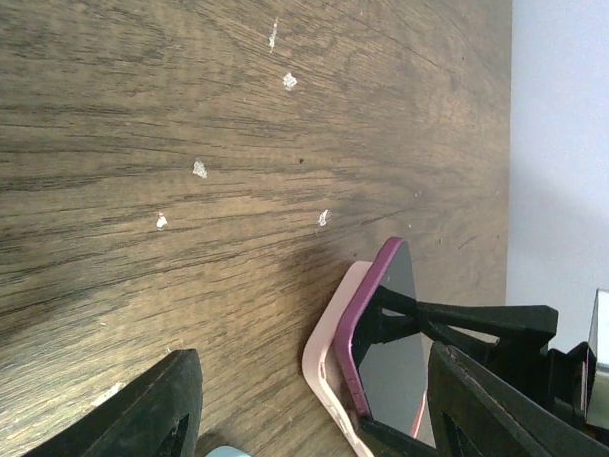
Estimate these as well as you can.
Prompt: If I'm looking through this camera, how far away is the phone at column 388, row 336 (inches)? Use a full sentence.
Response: The estimated depth of the phone at column 388, row 336 from the camera is 8.3 inches.

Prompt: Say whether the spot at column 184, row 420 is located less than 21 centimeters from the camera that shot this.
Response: yes

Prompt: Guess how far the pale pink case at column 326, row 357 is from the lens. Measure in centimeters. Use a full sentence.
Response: From where the picture was taken, the pale pink case at column 326, row 357 is about 17.4 centimeters away.

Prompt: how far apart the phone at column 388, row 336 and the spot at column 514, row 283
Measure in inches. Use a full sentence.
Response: The actual distance between the phone at column 388, row 336 and the spot at column 514, row 283 is close to 19.6 inches.

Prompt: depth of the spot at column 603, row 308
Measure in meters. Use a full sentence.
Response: Measured from the camera, the spot at column 603, row 308 is 0.149 meters away.

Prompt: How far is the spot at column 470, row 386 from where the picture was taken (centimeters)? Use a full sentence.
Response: The distance from the camera to the spot at column 470, row 386 is 7.0 centimeters.

